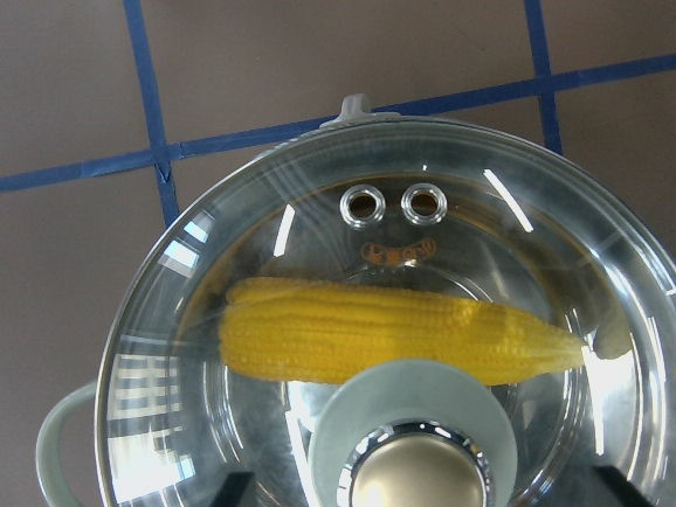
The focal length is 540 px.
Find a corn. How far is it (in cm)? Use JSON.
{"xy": [287, 330], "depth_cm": 25.0}
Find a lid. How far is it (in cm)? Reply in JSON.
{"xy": [427, 207], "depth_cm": 22.5}
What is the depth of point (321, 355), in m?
0.249
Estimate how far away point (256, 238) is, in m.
0.232
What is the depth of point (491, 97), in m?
0.332
